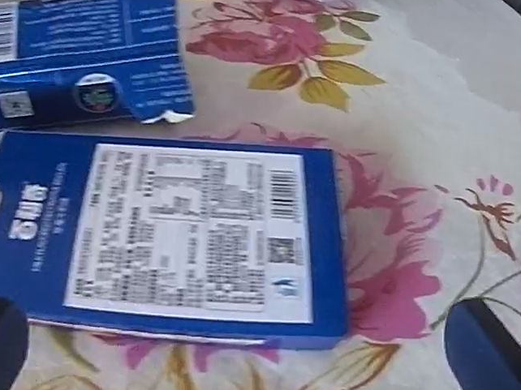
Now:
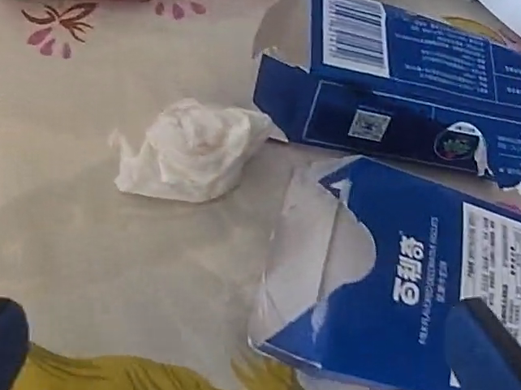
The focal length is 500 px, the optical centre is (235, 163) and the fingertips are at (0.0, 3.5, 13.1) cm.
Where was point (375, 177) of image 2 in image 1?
[13, 144]
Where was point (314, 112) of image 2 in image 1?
out of view
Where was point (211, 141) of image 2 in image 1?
out of view
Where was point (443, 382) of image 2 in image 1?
[58, 303]
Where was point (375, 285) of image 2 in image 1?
out of view
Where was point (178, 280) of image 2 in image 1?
out of view
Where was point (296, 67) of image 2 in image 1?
out of view
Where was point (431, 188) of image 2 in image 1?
[69, 140]
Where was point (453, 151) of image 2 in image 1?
[99, 103]
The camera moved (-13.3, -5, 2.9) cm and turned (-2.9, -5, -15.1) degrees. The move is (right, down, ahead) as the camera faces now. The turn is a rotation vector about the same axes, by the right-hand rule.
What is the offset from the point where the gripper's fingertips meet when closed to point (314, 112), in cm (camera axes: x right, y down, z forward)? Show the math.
In image 1: out of view, so can't triangulate
Depth by eye ≈ 20.6 cm
Right of the camera = (x − centre x) × depth ÷ focal length = (314 − 235) × 20.6 ÷ 500 = 3.3 cm
Down from the camera = (y − centre y) × depth ÷ focal length = (112 − 163) × 20.6 ÷ 500 = -2.1 cm
From the fingertips = (right, down, depth) − fingertips = (3.3, -2.1, 20.6) − (0.0, 3.5, 13.1) = (3.3, -5.6, 7.5) cm
If I closed now, would that point be between the fingertips? no
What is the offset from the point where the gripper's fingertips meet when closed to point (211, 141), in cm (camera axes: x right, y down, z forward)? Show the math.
In image 1: out of view, so can't triangulate
Depth by eye ≈ 17.6 cm
Right of the camera = (x − centre x) × depth ÷ focal length = (211 − 235) × 17.6 ÷ 500 = -0.8 cm
Down from the camera = (y − centre y) × depth ÷ focal length = (141 − 163) × 17.6 ÷ 500 = -0.8 cm
From the fingertips = (right, down, depth) − fingertips = (-0.8, -0.8, 17.6) − (0.0, 3.5, 13.1) = (-0.8, -4.3, 4.5) cm
If I closed now, would that point be between the fingertips? no
